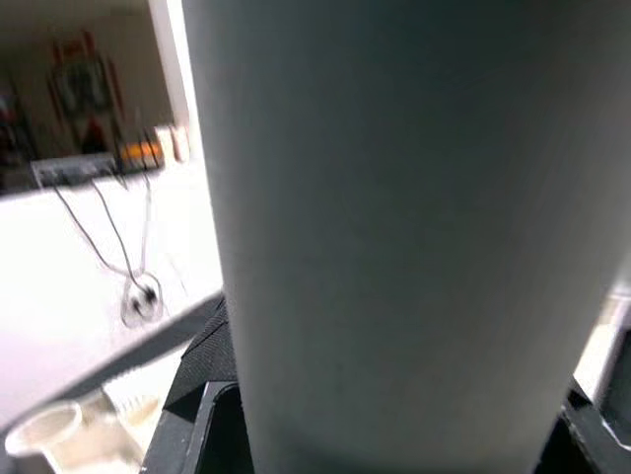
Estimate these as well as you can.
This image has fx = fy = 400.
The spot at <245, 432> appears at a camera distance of 6.7 cm.
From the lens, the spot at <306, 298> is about 4.8 cm away.
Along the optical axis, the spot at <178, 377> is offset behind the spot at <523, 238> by 2.8 cm.
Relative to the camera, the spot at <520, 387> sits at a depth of 5.2 cm.
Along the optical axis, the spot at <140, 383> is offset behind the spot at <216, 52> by 32.3 cm.
